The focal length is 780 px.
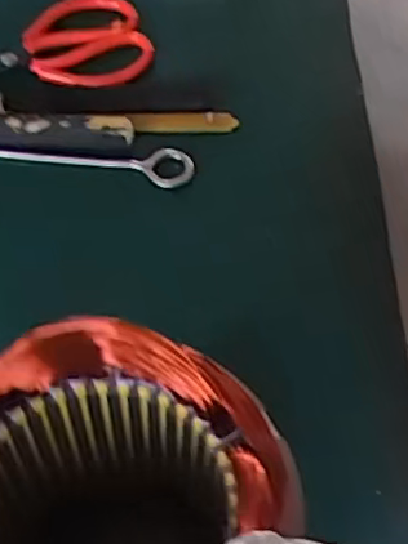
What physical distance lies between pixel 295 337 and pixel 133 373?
0.335 metres

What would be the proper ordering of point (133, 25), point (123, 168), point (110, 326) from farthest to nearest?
point (133, 25) → point (123, 168) → point (110, 326)

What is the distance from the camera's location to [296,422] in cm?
67.1

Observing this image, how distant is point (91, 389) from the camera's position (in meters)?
0.325

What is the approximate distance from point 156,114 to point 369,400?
30.2cm

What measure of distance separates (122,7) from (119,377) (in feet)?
1.297

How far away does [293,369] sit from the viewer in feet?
2.135

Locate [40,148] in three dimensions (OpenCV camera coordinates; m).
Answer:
(-0.116, -0.087, 0.565)

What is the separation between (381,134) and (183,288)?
1008 millimetres

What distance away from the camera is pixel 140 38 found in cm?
61.5

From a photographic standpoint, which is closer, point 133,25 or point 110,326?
point 110,326

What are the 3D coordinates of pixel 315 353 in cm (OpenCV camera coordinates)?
(9.4, 6.9, 64.7)

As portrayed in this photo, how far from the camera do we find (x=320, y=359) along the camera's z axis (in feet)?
2.133

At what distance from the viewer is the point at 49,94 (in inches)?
23.24

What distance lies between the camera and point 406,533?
2.282 ft

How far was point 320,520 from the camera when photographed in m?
0.692

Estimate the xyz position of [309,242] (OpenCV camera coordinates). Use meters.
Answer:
(0.079, -0.021, 0.582)

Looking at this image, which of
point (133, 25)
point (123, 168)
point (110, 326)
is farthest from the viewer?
point (133, 25)

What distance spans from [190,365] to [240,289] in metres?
0.308

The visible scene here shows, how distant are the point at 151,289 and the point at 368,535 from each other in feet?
1.032

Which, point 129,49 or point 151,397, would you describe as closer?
point 151,397

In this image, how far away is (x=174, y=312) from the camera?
616mm

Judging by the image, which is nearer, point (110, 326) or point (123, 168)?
point (110, 326)
